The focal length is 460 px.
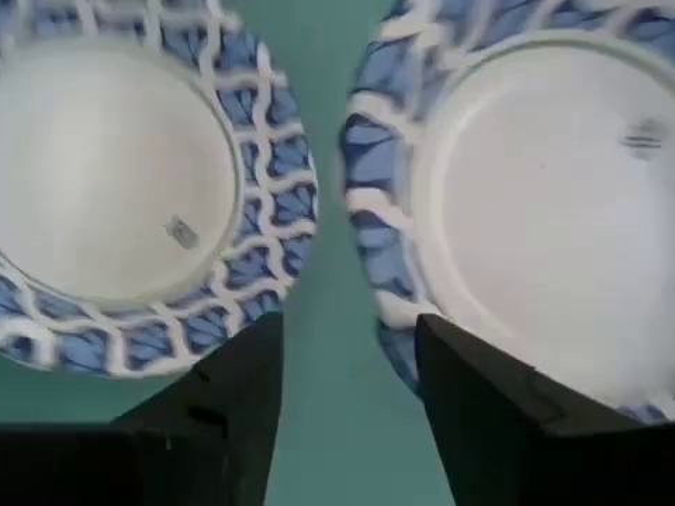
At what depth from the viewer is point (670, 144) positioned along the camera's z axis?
168mm

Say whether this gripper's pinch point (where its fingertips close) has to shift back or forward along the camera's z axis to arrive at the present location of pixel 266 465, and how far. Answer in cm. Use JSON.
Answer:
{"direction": "back", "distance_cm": 2.5}

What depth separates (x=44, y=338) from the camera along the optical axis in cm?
15.2

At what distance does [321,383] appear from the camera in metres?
0.276

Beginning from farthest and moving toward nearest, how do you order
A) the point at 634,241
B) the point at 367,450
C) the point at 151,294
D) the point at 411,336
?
1. the point at 367,450
2. the point at 151,294
3. the point at 634,241
4. the point at 411,336

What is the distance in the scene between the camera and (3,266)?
0.163 meters

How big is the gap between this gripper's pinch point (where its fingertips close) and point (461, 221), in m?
0.065

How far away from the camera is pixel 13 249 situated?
16.9 centimetres

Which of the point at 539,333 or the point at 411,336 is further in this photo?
the point at 539,333

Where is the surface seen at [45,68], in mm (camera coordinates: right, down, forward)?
(-126, -80, 189)

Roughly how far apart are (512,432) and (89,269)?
180 mm

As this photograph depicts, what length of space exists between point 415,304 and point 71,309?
0.131 meters

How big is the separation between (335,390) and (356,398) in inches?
0.74

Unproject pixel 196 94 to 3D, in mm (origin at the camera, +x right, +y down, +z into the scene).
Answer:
(-73, -82, 234)

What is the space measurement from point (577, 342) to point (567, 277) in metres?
0.022

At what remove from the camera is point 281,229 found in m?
0.233

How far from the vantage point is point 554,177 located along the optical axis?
0.537 feet

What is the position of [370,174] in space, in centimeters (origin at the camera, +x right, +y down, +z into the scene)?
(0.9, -2.2, 12.9)

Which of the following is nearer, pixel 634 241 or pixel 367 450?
pixel 634 241

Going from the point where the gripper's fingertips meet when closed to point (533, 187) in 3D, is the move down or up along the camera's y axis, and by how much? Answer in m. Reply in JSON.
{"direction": "up", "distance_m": 0.042}

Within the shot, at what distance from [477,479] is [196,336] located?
0.141 metres

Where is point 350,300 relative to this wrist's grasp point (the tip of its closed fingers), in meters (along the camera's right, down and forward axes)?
(0.005, 0.012, 0.194)

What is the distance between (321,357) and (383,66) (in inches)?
7.50

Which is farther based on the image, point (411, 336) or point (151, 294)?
point (151, 294)

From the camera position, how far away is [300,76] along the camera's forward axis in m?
0.306

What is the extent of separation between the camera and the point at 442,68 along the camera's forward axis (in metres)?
0.144

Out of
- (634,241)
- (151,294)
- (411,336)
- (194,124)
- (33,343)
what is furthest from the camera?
(194,124)
